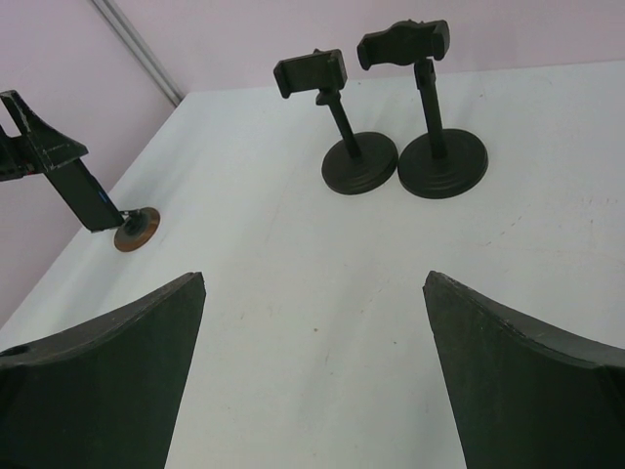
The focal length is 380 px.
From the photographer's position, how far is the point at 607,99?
458 mm

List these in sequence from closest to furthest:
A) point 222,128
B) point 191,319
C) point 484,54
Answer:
point 191,319
point 484,54
point 222,128

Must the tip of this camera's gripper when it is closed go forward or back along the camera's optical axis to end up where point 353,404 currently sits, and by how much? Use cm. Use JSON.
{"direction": "forward", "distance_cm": 22.3}

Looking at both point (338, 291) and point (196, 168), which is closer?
point (338, 291)

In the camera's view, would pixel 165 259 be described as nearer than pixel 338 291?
No

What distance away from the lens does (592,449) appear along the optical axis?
6.3 centimetres

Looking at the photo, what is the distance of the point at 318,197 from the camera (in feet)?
1.808

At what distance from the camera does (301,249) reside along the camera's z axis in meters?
0.509

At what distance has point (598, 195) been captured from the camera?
15.59 inches

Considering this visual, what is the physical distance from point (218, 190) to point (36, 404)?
0.612 meters

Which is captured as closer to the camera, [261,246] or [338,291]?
[338,291]

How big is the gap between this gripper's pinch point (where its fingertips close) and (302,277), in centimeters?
33.5

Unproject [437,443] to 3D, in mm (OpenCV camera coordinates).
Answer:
(105, 178, 328)

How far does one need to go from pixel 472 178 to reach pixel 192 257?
40.8cm

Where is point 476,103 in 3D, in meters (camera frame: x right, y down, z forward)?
(0.226, -0.191, 0.539)

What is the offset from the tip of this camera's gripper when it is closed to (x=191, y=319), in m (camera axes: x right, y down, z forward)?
(-0.043, 0.012, -0.014)

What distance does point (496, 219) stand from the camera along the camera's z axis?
426 millimetres

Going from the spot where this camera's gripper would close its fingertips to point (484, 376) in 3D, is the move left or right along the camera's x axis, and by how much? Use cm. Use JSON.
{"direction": "right", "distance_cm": 4.4}

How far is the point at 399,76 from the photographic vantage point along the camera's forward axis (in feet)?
2.099

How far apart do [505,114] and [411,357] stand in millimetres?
347

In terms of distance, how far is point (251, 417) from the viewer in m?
0.404

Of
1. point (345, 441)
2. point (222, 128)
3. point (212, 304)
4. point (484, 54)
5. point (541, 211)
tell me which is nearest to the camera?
point (345, 441)

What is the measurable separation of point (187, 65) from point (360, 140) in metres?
0.501

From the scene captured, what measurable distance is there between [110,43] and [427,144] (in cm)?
70.6

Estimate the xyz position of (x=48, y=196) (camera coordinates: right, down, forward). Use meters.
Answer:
(-0.527, -0.079, 0.741)

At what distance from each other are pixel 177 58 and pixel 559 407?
935mm

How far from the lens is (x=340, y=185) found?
1.751ft
